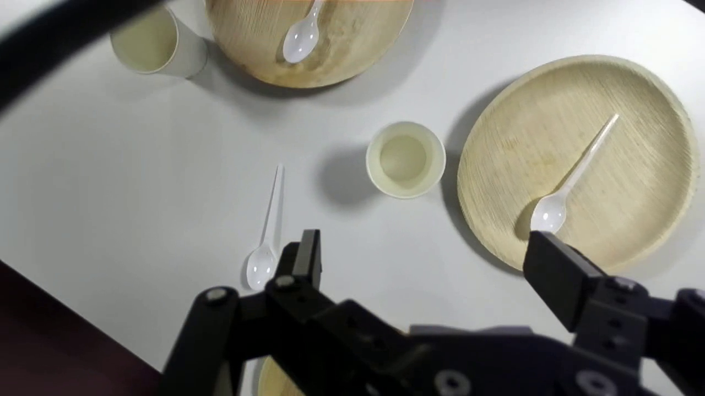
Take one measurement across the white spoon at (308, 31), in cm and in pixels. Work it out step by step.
Real size: about 3.3 cm
Edges: (293, 24), (318, 37)
Apparent size = sqrt((318 - 293)^2 + (37 - 24)^2) = 28 px
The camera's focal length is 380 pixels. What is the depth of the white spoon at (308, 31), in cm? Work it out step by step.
Depth = focal length * real size / apparent size = 380 * 3.3 / 28 = 44.8 cm
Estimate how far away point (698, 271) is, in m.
0.43
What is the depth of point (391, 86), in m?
0.45
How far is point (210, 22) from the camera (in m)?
0.44
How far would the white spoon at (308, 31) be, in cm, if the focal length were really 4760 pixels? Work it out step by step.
Depth = focal length * real size / apparent size = 4760 * 3.3 / 28 = 561.0 cm
